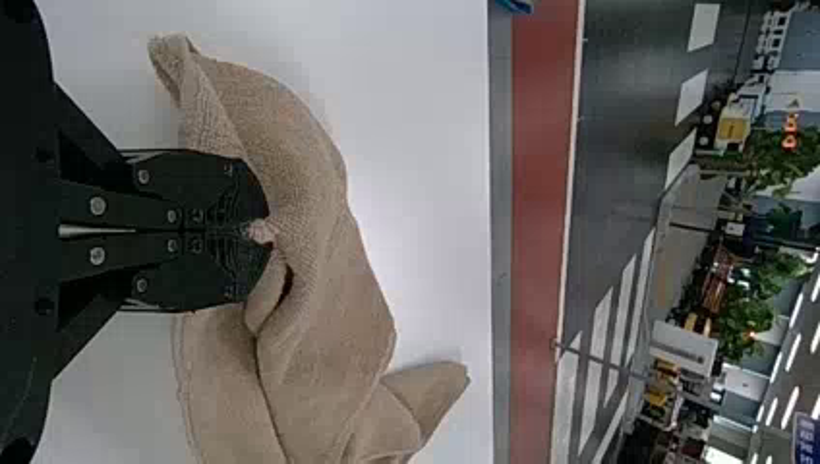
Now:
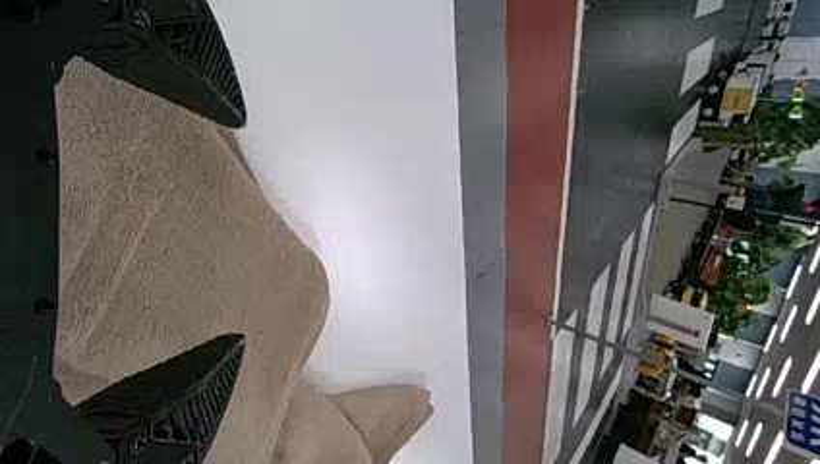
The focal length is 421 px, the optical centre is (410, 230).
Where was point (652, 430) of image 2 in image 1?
[659, 461]
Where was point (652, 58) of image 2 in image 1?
[648, 89]
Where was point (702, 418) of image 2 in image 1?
[710, 451]
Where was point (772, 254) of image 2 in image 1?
[773, 281]
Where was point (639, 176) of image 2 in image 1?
[638, 203]
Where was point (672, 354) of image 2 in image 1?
[676, 382]
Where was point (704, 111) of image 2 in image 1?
[700, 139]
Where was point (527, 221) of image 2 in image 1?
[531, 243]
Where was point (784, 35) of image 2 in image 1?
[773, 69]
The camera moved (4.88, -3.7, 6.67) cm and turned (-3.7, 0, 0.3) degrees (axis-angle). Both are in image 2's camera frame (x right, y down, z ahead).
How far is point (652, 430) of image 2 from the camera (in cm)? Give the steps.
In image 1: (659, 461)
Lens distortion: small
Without the rotation = (659, 461) rotated by (3.7, 0, -0.3) degrees = (652, 426)
Parallax in y = 426 - 430 = -4 px, too small to triangulate
Estimated depth ≈ 759.3 cm
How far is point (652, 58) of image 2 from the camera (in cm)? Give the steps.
In image 1: (648, 89)
Lens distortion: small
Without the rotation = (648, 89) rotated by (3.7, 0, -0.3) degrees = (653, 57)
Parallax in x = 653 - 652 = 1 px, too small to triangulate
Estimated depth ≈ 402.1 cm
